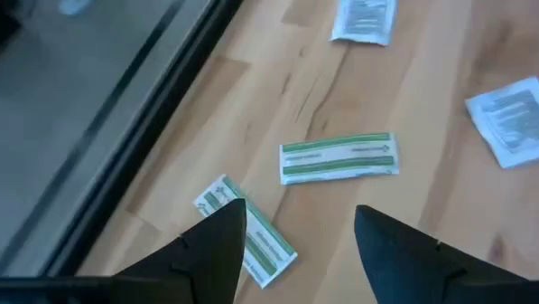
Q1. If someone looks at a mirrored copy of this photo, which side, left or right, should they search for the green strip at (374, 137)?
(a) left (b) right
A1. a

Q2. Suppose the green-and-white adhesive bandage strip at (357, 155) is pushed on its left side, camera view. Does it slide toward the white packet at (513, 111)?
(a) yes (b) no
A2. a

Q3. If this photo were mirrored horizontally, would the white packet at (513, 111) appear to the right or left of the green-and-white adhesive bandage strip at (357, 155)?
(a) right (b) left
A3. b

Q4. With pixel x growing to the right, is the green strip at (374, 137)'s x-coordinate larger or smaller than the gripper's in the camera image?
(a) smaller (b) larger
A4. b

